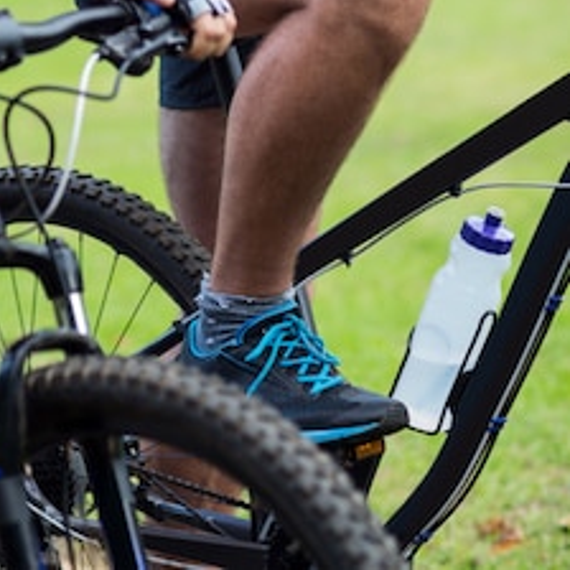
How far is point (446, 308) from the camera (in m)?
5.886
